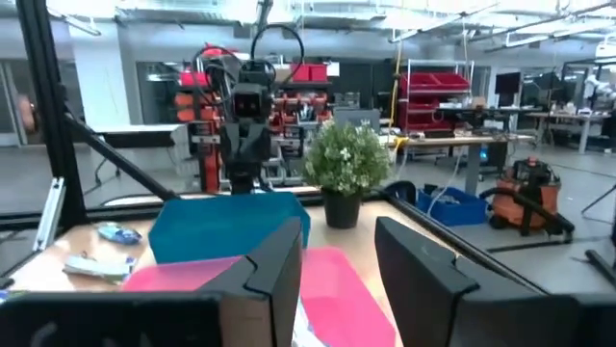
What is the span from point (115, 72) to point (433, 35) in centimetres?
474.4

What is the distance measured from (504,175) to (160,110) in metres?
4.487

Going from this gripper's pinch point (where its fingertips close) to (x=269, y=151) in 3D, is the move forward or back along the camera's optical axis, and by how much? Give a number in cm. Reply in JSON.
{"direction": "forward", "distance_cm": 39.3}

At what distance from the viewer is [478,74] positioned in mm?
4880

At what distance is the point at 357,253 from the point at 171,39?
16.090ft

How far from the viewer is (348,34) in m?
4.640

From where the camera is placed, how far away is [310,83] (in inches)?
96.02

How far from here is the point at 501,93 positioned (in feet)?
13.340

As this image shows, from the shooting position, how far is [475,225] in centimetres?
285.9

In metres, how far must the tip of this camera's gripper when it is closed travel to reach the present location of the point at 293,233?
0.026

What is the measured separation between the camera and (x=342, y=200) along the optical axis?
61.2cm

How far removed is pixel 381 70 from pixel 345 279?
4.545 metres

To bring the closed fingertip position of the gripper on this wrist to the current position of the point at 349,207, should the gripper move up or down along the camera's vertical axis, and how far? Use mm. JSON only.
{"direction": "down", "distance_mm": 46}

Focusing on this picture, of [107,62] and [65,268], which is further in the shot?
[107,62]

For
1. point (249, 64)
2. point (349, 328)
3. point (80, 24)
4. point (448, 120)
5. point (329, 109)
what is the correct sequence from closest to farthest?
point (349, 328)
point (249, 64)
point (329, 109)
point (448, 120)
point (80, 24)

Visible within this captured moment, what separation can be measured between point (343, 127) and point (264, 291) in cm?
54.9

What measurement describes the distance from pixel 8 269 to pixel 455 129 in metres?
3.506

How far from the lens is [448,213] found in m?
2.814

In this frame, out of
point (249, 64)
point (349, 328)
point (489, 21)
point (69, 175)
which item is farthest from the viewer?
point (489, 21)

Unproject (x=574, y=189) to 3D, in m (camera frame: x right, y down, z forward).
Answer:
(3.342, 0.176, 3.894)

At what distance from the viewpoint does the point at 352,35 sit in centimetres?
464.9

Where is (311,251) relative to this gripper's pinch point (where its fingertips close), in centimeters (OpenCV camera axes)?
(-0.8, 8.0, 29.9)

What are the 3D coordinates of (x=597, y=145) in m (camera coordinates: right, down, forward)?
(4.616, -0.487, 4.950)

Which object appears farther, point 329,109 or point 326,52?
point 326,52

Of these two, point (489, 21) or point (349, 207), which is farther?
point (489, 21)

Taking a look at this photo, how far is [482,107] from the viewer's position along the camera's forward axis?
133.01 inches

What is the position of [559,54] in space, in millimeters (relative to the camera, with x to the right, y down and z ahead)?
(3989, -1929, 4917)
